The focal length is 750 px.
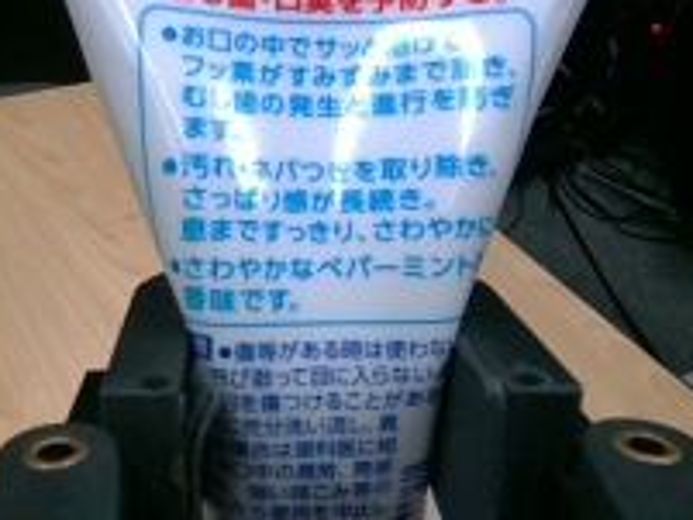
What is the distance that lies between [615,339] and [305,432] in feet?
1.459

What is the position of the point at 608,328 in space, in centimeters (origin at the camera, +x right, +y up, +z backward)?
(16.3, -4.4, -49.8)

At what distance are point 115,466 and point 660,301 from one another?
1.763m

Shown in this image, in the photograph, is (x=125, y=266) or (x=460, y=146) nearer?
(x=460, y=146)

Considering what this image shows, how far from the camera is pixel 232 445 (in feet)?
0.272

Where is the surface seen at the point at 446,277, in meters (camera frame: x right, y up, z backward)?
(0.010, -0.002, -0.081)

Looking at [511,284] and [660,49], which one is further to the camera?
[660,49]

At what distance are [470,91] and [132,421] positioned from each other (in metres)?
0.046

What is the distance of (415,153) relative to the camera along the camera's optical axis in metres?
0.077

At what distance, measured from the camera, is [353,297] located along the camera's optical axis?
7.9 cm

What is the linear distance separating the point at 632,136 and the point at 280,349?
7.360 feet

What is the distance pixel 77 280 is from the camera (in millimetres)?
411

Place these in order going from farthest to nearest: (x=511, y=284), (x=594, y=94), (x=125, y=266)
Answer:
(x=594, y=94) → (x=511, y=284) → (x=125, y=266)

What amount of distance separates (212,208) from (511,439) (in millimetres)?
37

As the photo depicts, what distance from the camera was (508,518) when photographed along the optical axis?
7.8cm

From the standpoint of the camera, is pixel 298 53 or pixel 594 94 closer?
pixel 298 53

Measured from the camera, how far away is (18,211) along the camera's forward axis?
441 millimetres

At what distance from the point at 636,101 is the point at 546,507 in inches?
85.17

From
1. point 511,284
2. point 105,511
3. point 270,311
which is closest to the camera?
point 105,511

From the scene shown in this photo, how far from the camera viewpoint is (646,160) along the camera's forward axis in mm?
2132

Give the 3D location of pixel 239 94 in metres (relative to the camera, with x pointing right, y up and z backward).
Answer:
(-0.011, 0.016, -0.073)

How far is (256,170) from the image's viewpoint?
7.5cm

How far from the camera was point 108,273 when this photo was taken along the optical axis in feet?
1.383
